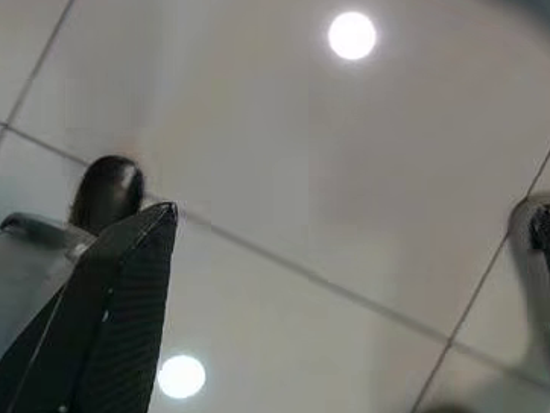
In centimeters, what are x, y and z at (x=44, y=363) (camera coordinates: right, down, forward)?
(-2.6, 1.8, 7.4)

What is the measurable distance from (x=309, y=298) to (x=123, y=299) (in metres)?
0.645

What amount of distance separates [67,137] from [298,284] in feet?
0.991

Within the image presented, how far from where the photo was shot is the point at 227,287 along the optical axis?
0.708 m

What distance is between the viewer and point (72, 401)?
2.77 inches

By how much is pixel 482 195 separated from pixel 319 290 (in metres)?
0.225

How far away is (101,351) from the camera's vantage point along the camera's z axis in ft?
0.256

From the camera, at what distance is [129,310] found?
0.089 meters

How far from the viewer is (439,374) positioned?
2.482 ft

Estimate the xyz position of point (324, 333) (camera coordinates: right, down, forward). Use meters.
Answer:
(0.058, 0.145, 0.730)

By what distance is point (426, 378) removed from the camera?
755mm

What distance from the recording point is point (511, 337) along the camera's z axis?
2.502 feet

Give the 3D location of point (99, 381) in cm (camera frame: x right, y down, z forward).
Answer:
(-2.1, 2.1, 7.7)

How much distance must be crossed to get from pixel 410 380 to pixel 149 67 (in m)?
0.475

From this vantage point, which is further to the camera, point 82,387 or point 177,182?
point 177,182

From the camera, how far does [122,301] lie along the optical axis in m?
0.085

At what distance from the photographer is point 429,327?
745 mm

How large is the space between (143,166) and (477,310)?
0.431 m

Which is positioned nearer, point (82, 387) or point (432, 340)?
point (82, 387)

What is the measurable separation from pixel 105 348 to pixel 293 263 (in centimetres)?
63.8
